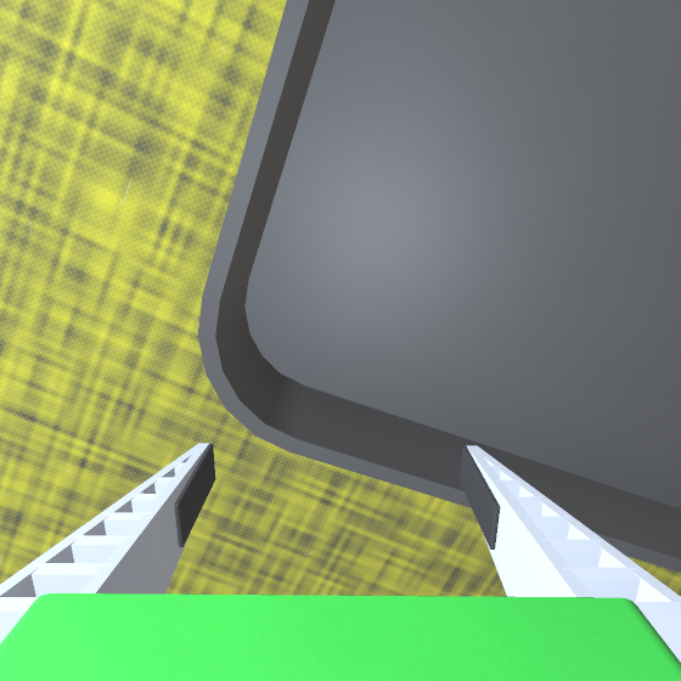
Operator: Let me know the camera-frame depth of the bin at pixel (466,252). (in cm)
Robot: The depth is 18.8 cm.
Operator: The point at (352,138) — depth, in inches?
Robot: Its depth is about 6.9 in.
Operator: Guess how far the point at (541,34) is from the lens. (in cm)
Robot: The depth is 16.7 cm.
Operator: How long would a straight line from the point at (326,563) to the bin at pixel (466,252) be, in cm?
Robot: Close to 17.5 cm.
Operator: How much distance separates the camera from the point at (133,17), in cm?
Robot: Around 16.4 cm.
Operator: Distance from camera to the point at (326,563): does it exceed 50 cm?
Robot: No
